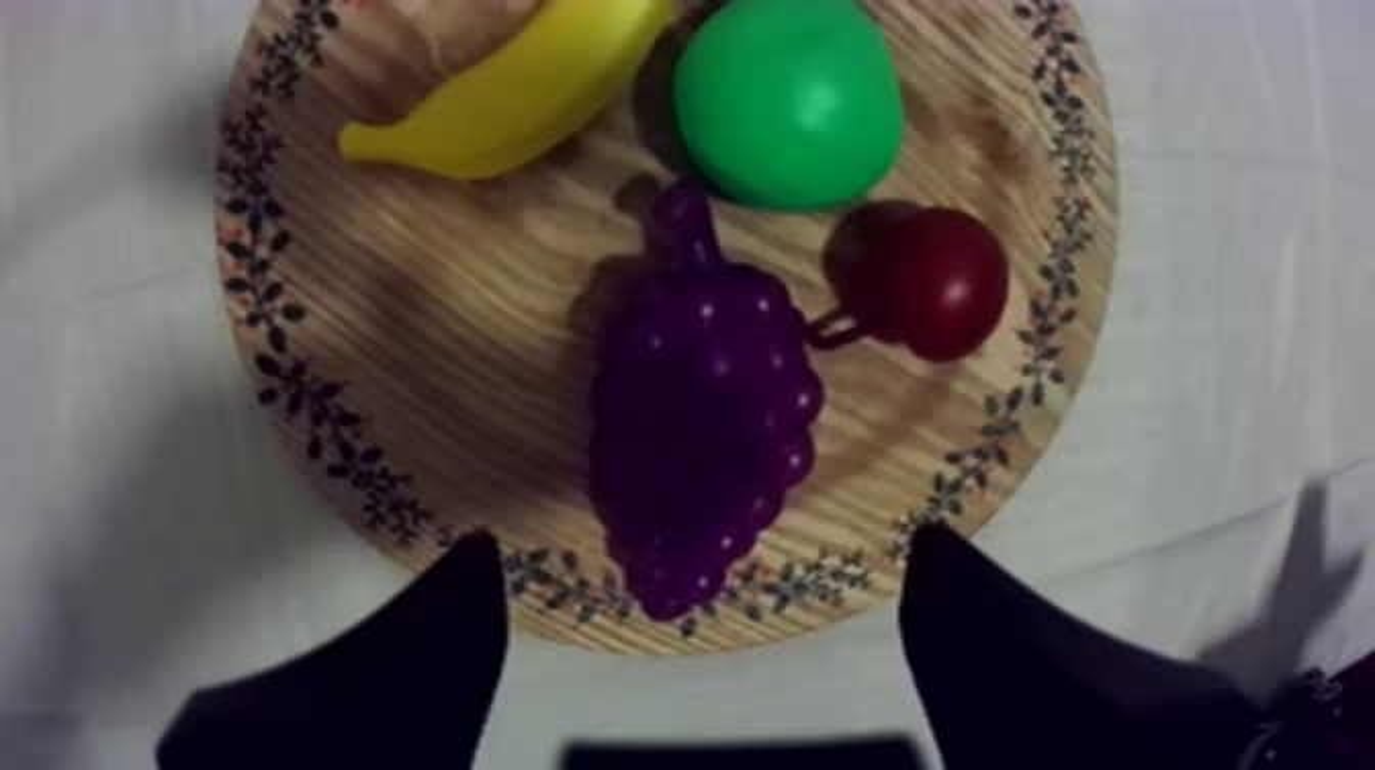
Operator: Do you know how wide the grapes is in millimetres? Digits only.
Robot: 68
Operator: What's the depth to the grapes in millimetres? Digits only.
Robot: 221
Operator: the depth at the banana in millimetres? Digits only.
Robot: 211
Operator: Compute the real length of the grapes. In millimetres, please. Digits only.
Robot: 129
